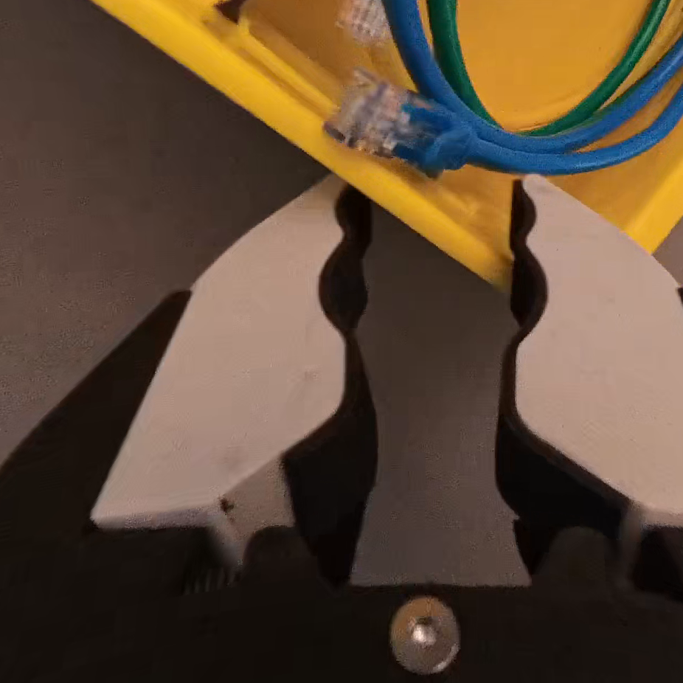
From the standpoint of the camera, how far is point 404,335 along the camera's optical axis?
24.0 centimetres

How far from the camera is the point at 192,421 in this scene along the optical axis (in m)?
0.080

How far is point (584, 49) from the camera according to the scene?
0.188 m

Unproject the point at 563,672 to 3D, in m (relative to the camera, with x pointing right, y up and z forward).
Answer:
(0.018, -0.026, 0.052)

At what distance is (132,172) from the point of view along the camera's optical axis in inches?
7.35

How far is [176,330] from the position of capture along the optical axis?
0.092 m

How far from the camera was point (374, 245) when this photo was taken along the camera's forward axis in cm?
21.5

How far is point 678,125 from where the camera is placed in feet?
0.505

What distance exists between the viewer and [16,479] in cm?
7.8

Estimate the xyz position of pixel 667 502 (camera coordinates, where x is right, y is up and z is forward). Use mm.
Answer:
(35, -17, 63)

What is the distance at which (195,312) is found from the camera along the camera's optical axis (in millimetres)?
95
